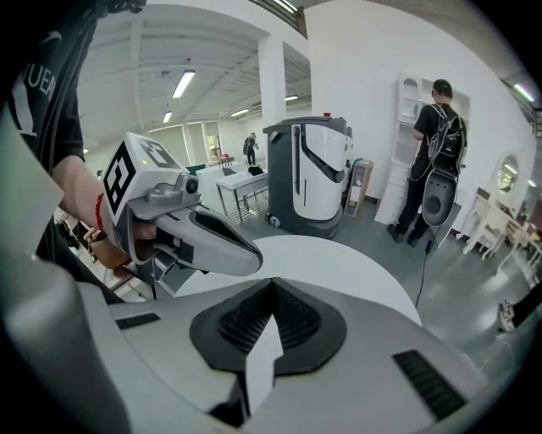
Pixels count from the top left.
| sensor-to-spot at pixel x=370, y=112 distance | 4.2 feet |
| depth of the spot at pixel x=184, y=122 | 14.5 feet |
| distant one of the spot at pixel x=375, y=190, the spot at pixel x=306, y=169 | the spot at pixel x=375, y=190 |
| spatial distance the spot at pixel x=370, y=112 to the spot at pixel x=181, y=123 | 22.5 feet |
